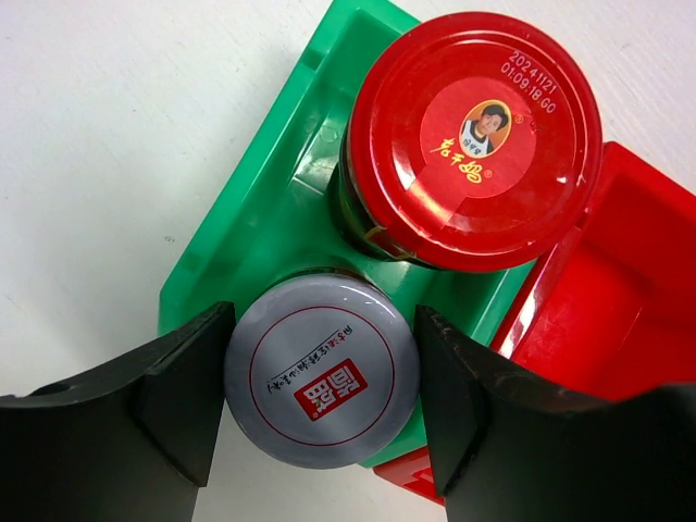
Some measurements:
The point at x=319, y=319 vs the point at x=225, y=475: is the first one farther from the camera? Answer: no
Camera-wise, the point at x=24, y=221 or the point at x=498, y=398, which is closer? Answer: the point at x=498, y=398
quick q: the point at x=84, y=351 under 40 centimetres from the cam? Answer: yes
